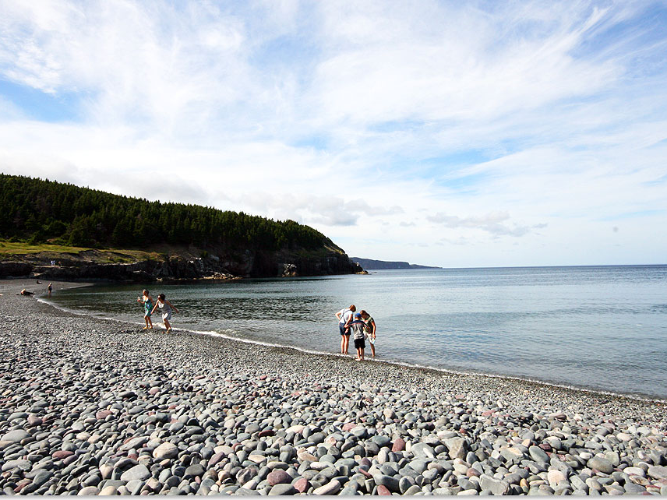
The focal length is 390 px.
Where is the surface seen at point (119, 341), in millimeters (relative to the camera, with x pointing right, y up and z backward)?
(-11773, -5069, -21270)

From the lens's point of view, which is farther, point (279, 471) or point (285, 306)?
point (285, 306)

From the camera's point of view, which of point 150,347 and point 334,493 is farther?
point 150,347

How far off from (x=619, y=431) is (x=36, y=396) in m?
13.5

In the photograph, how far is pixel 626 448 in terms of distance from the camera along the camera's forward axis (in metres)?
7.47

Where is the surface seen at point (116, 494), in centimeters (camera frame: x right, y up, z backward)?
(-295, -334, -525)

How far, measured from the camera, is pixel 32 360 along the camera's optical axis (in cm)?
1359

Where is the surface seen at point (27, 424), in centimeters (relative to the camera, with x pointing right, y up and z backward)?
(-601, -343, -755)

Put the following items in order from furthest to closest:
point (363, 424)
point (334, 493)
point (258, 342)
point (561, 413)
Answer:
point (258, 342), point (561, 413), point (363, 424), point (334, 493)

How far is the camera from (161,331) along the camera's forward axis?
26.2m

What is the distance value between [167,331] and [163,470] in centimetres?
2177

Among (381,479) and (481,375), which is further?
(481,375)

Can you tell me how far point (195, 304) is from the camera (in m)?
50.5

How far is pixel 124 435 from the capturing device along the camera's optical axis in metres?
7.14

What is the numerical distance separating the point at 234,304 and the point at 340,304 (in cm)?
1362

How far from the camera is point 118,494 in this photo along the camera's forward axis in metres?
5.26

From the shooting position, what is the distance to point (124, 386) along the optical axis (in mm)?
10636

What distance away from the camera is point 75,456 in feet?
20.3

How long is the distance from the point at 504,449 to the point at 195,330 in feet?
82.3

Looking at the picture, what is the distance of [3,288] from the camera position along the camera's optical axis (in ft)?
214

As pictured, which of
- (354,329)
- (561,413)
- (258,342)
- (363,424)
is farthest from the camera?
(258,342)

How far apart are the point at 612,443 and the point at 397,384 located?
23.7 feet

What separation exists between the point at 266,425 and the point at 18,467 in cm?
397
